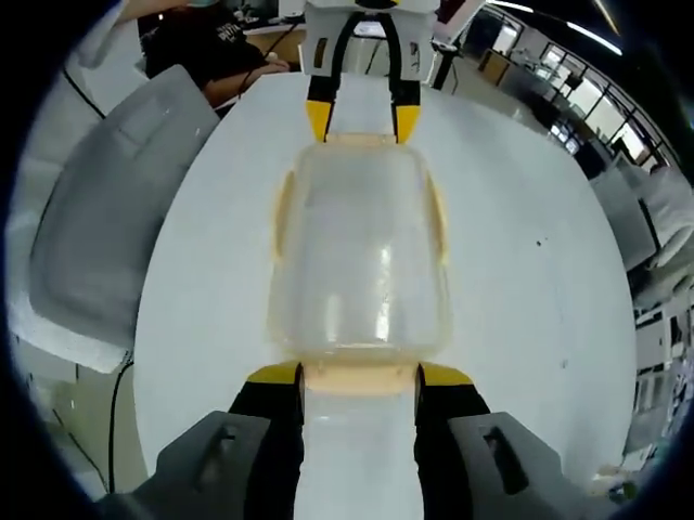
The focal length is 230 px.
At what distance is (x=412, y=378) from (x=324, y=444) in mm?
142

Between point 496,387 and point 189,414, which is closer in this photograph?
point 189,414

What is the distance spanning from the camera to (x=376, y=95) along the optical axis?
0.408m

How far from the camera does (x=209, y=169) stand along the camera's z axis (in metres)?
0.277

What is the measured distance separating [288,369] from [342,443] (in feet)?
0.479

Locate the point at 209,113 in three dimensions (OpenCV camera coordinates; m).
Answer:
(-0.283, -0.293, 0.306)

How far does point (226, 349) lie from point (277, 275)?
0.094 meters

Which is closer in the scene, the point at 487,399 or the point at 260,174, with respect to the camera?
the point at 487,399

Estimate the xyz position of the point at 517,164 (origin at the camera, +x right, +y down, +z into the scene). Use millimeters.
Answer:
(369, -227, 391)

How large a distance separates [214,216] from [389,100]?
0.423m

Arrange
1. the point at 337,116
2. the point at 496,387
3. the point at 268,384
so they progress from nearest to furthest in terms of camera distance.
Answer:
the point at 268,384
the point at 496,387
the point at 337,116

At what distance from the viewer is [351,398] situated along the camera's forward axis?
0.625 ft

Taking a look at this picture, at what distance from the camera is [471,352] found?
22.0cm

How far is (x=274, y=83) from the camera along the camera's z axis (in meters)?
0.404

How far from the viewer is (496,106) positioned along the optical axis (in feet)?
7.382

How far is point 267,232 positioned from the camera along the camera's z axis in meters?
0.247

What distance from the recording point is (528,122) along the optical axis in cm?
234.9
